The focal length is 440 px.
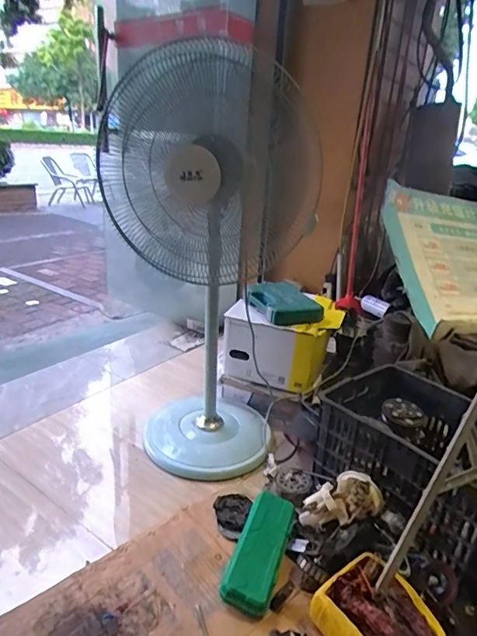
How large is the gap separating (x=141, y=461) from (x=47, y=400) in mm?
438

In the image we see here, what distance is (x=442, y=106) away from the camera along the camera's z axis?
2.05 m

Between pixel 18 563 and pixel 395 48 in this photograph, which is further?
pixel 395 48

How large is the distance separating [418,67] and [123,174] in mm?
1639

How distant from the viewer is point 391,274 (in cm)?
179.3

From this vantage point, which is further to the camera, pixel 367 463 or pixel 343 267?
pixel 343 267

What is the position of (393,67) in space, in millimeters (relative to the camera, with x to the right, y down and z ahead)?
(589, -953, 1690)

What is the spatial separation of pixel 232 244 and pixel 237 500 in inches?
25.93

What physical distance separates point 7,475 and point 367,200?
160.3 cm

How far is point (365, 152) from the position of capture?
1785 mm

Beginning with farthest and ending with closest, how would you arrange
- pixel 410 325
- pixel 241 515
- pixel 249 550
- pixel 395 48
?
pixel 395 48 → pixel 410 325 → pixel 241 515 → pixel 249 550

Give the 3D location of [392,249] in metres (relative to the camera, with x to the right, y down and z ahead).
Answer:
(0.600, -0.264, 1.729)

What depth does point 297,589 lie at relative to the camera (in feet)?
2.94

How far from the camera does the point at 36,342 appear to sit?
212.3 centimetres

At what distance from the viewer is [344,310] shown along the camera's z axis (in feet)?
5.25

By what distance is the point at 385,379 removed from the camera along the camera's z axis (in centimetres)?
131.3

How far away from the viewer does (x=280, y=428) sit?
1.46m

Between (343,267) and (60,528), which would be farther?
(343,267)

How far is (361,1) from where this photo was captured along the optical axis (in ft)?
5.26

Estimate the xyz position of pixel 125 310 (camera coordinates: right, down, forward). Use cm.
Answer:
(-64.7, -4.2, 254.2)

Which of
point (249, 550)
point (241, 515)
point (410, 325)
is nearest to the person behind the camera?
point (249, 550)

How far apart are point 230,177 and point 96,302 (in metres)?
1.83

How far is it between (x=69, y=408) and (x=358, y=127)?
1.48m
